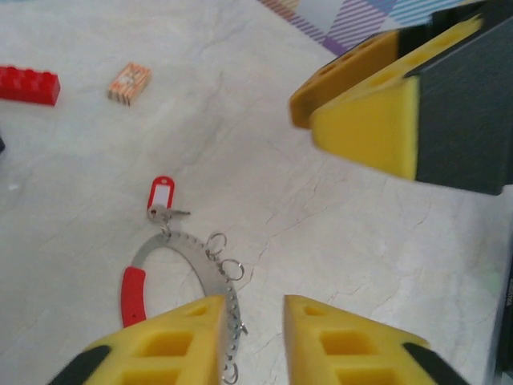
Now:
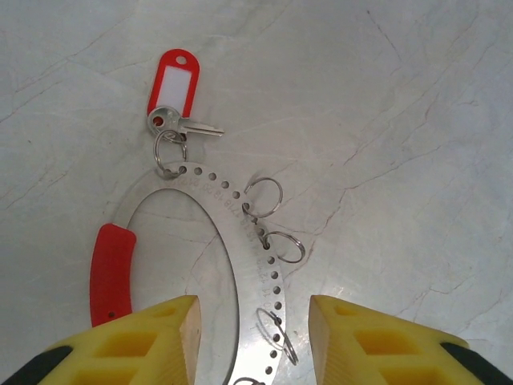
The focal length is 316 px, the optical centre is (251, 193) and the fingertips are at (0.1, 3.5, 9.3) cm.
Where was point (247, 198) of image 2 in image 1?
[208, 247]
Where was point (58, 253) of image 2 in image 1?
[102, 285]
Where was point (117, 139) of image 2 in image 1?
[132, 223]
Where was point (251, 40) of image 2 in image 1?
[201, 166]
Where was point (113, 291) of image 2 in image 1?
[134, 304]
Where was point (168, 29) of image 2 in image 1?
[155, 167]
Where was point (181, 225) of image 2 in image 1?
[171, 266]
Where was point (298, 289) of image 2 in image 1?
[246, 297]
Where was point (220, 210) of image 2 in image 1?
[192, 255]
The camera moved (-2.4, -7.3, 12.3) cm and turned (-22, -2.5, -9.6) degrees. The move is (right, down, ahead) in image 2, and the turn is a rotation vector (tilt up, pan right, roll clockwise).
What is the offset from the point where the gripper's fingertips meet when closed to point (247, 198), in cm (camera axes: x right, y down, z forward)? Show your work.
Match in image 1: (208, 247)
Lens distortion: small
With the camera's turn undone = (208, 247) rotated by (22, 2.5, 9.6) degrees = (223, 118)
Disparity in y = 118 − 198 = -80 px
Pixels from centre = 118 − 193 = -75 px
Depth = (focal length × move down − pixels from centre × move ahead) ÷ disparity = (316 × (-7.3) − (-75) × 12.3) ÷ (-80) = (-2306.8 − (-922.5)) ÷ (-80) = -1384.3 ÷ (-80) = 17.3 cm
Right of the camera = (x − centre x) × depth ÷ focal length = (247 − 251) × 17.3 ÷ 316 = -0.2 cm
Down from the camera = (y − centre y) × depth ÷ focal length = (198 − 193) × 17.3 ÷ 316 = 0.3 cm
Offset = (right, down, depth) − fingertips = (-0.2, 0.3, 17.3) − (0.1, 3.5, 9.3) = (-0.3, -3.2, 8.0) cm
Between the fingers? no
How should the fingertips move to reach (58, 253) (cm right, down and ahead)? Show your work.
Match in image 1: (102, 285)
Lens distortion: small
With the camera's turn undone = (102, 285) rotated by (22, 2.5, 9.6) degrees = (119, 137)
Disparity in y = 137 − 253 = -116 px
Pixels from centre = 137 − 193 = -56 px
Depth = (focal length × move down − pixels from centre × move ahead) ÷ disparity = (316 × (-7.3) − (-56) × 12.3) ÷ (-116) = (-2306.8 − (-688.8)) ÷ (-116) = -1618 ÷ (-116) = 13.9 cm
Right of the camera ≈ -8.6 cm
Down from the camera ≈ 2.7 cm
Offset = (right, down, depth) − fingertips = (-8.6, 2.7, 13.9) − (0.1, 3.5, 9.3) = (-8.7, -0.8, 4.6) cm
Between the fingers? no
